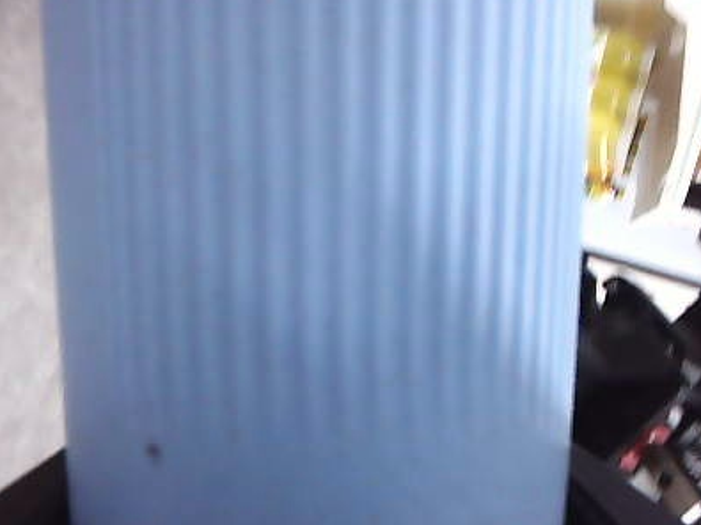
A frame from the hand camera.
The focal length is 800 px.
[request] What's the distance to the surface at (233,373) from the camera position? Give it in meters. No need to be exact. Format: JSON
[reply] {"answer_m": 0.08}
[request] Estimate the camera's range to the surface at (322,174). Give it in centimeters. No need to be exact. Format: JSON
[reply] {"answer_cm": 7}
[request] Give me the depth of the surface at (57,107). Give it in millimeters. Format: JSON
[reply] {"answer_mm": 80}
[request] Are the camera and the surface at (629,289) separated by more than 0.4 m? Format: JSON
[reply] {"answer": false}
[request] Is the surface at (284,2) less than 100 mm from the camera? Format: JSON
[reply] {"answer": true}
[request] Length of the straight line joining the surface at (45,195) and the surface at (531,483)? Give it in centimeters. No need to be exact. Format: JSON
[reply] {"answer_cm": 28}
